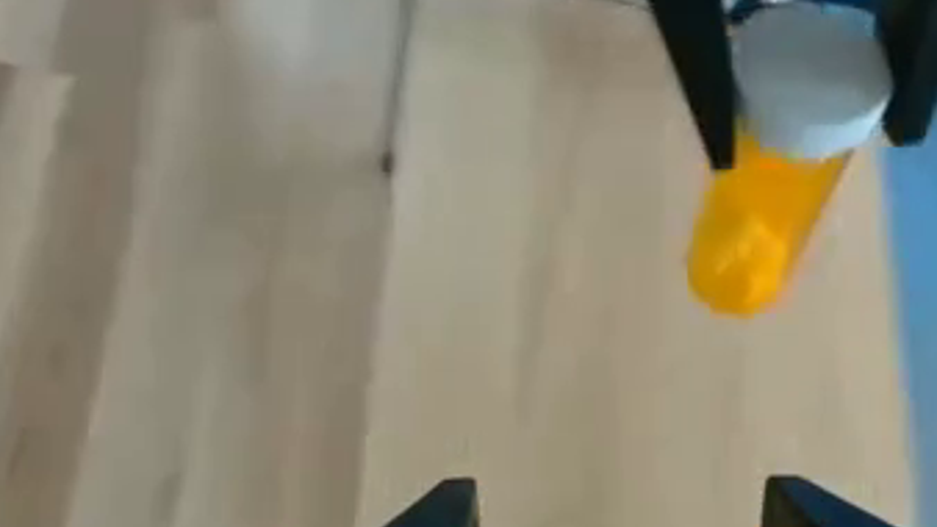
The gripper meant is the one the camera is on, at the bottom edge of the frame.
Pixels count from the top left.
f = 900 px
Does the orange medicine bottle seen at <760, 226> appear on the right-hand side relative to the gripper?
Yes
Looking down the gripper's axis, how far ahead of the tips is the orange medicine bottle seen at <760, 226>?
0.073 metres
